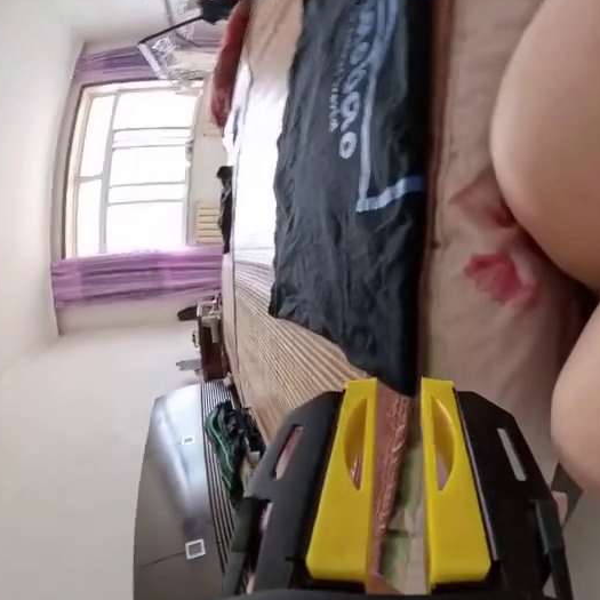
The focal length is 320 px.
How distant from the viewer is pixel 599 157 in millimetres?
90

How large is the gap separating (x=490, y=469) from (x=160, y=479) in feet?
7.52

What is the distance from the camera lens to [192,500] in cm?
162.4

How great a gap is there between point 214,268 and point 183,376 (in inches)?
87.49

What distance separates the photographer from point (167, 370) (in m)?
3.57

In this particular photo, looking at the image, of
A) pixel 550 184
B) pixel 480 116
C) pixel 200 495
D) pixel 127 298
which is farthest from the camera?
pixel 127 298

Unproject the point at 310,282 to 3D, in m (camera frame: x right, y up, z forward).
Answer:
(0.014, 0.025, 0.468)

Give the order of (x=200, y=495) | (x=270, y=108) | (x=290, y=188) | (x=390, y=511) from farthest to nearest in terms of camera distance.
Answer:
(x=200, y=495) > (x=270, y=108) > (x=290, y=188) > (x=390, y=511)

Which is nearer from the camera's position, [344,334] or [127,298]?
[344,334]

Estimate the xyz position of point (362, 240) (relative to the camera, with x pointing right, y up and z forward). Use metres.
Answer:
(0.056, 0.056, 0.301)

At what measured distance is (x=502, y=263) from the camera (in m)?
0.20

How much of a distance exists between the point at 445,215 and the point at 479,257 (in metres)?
0.04

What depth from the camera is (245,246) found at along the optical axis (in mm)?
1260

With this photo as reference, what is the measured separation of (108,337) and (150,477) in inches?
133.07

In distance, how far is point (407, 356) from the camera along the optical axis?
0.24m

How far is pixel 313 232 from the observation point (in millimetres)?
447

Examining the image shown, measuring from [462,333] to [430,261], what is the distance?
6.0 cm

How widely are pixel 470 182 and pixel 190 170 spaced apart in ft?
18.58

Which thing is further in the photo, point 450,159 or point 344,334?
point 344,334

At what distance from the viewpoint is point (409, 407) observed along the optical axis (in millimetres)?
255

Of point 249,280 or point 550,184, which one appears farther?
point 249,280

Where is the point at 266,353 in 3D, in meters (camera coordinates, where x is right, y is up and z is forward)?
(-0.095, -0.144, 0.908)

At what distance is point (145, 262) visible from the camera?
4935 millimetres
